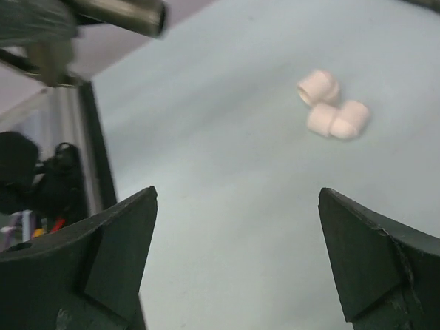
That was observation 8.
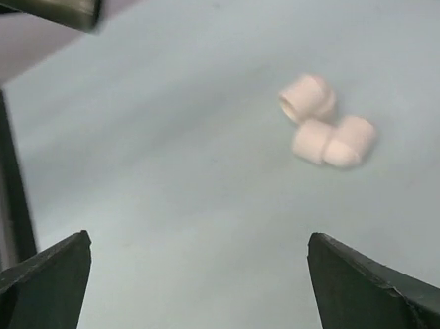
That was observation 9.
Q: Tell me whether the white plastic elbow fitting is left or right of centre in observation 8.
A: right
